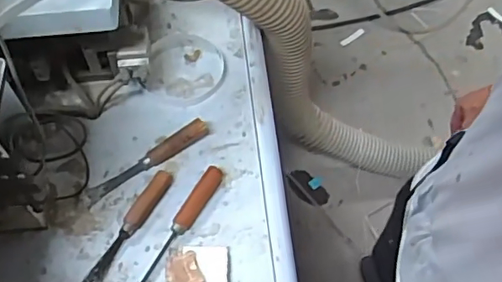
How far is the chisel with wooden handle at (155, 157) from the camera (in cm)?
95.2
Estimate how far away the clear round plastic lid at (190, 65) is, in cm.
107.5
